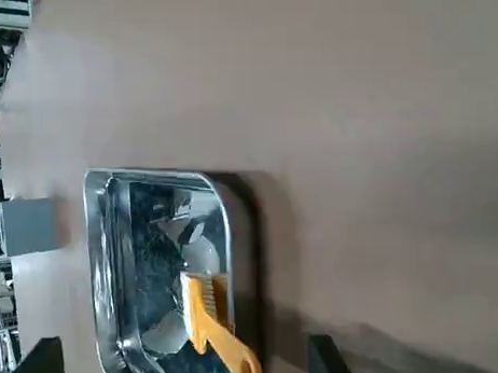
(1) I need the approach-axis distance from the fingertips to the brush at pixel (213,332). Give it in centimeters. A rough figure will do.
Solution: 5 centimeters
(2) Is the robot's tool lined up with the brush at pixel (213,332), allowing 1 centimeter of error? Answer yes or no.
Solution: No
